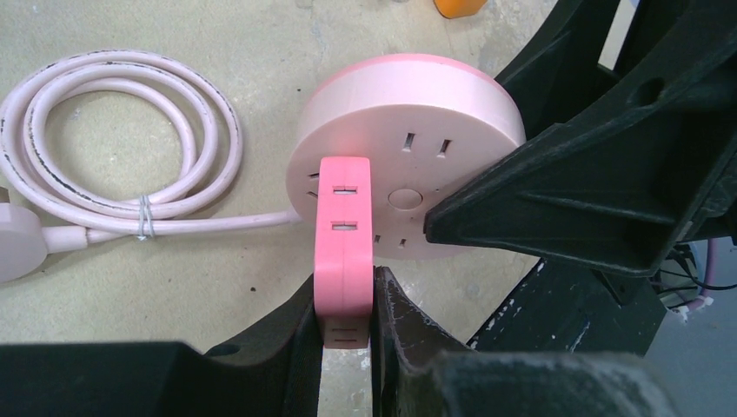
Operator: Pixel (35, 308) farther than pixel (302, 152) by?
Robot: Approximately 3.3 centimeters.
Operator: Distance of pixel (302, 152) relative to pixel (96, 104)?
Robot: My estimate is 13.8 centimeters.
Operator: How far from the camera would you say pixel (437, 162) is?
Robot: It's about 13.0 centimeters away.
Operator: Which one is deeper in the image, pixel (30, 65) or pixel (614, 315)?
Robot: Pixel (614, 315) is farther.
